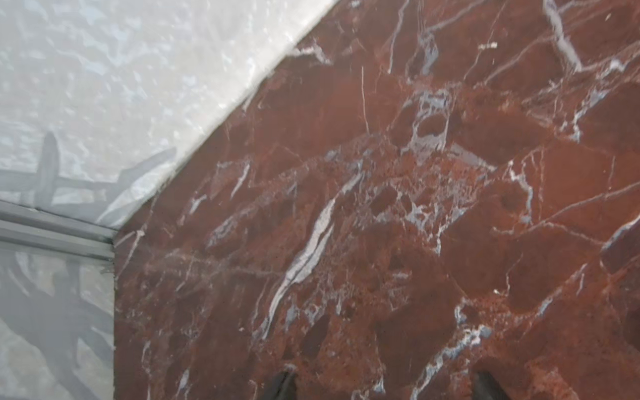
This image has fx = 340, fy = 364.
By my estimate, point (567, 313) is 13 cm from the camera.
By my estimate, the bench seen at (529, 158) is 16 cm from the camera.
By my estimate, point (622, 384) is 11 cm from the camera.
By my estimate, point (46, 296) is 41 cm from the camera.
